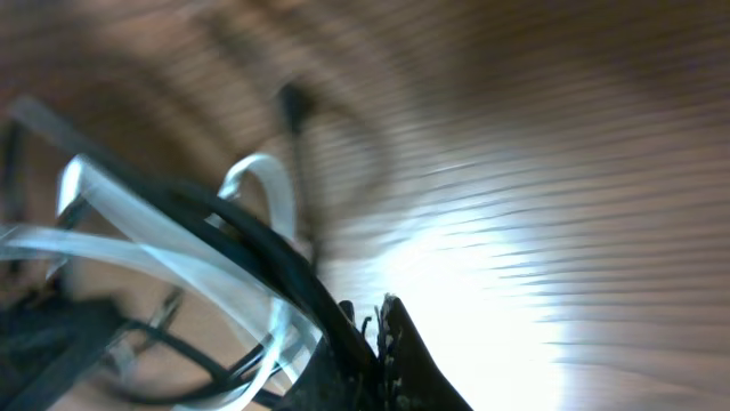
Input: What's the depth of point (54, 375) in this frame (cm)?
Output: 12.5 centimetres.
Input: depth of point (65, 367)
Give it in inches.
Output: 5.1 inches.
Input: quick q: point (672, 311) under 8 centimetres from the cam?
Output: No.
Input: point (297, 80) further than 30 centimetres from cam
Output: No.
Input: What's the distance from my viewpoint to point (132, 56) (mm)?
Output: 171 millimetres.
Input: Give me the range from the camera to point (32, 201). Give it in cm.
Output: 20.6 centimetres.
